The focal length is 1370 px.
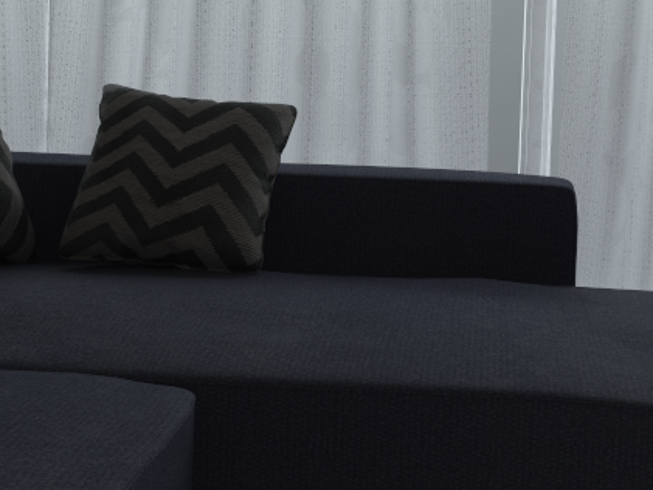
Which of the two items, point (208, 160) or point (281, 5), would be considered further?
point (281, 5)

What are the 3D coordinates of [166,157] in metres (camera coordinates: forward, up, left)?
(2.71, 0.17, 0.31)

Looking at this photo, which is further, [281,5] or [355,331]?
[281,5]

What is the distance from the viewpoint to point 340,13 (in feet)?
11.2

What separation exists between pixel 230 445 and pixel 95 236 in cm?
76

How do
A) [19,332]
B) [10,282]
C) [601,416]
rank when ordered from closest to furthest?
[601,416] → [19,332] → [10,282]

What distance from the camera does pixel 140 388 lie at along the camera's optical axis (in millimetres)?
1970

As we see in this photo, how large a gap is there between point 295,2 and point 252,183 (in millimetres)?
882

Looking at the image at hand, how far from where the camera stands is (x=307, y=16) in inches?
133

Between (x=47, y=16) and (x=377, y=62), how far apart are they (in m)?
0.84

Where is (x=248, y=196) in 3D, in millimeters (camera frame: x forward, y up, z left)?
(2674, 96, 149)

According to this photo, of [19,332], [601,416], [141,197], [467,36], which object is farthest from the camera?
[467,36]

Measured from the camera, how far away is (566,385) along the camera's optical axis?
199 cm

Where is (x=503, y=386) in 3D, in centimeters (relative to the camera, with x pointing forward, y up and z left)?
(199, -20, -25)

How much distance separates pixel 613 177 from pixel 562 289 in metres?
0.76

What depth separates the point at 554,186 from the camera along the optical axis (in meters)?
2.76

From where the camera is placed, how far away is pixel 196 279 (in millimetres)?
2562

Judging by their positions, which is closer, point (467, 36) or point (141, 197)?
point (141, 197)

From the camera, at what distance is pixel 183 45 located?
3470 mm

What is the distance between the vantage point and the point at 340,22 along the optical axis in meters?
3.43

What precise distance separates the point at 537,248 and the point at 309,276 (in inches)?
18.8

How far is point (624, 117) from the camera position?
3.26 m

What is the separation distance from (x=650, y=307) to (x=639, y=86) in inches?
36.9
